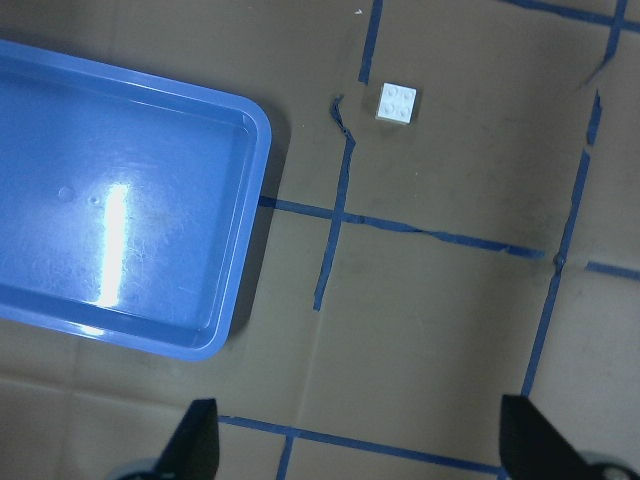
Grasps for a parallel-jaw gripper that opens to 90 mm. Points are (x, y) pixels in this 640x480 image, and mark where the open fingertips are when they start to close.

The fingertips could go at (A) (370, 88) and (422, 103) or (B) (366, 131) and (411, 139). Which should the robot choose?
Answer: A

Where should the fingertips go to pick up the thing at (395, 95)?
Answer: [[368, 99], [420, 111]]

